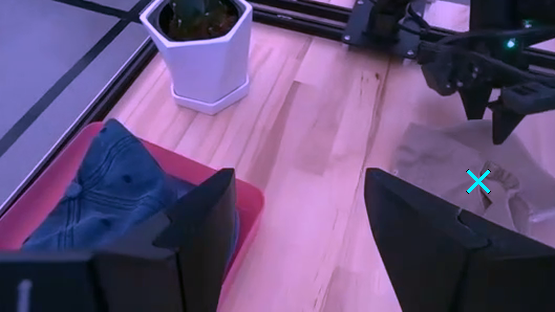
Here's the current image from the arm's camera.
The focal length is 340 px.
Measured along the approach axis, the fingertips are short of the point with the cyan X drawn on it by 0.290 m.
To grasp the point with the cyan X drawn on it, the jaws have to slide right.
